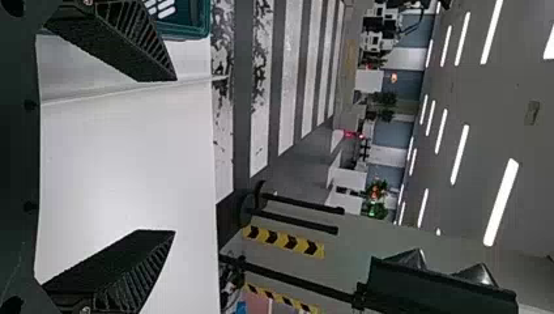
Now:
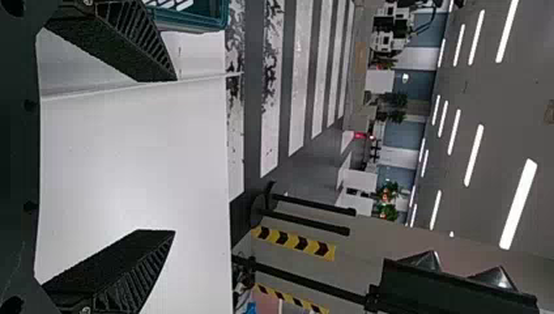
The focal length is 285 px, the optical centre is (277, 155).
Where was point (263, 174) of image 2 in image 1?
[252, 174]
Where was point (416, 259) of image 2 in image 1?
[402, 258]
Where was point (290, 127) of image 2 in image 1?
[280, 126]
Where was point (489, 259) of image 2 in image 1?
[473, 256]
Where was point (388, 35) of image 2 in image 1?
[377, 36]
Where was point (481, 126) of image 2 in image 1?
[467, 126]
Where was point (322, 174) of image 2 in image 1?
[312, 173]
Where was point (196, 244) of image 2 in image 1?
[182, 246]
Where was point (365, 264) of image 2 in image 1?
[353, 263]
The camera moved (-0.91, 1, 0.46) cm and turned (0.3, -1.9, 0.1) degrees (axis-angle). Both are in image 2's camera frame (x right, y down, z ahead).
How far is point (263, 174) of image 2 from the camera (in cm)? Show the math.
Same point in image 1: (252, 174)
Lens distortion: small
Corrected for the turn = (252, 174) rotated by (-0.3, 1.9, -0.1) degrees = (262, 175)
Disparity in x = 262 - 263 = -1 px, too small to triangulate
Depth by eye ≈ 279.0 cm
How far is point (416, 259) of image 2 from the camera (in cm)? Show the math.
Same point in image 1: (402, 258)
Lens distortion: small
Corrected for the turn = (402, 258) rotated by (-0.3, 1.9, -0.1) degrees = (414, 261)
Disparity in x = 414 - 416 = -2 px, too small to triangulate
Depth by eye ≈ 174.2 cm
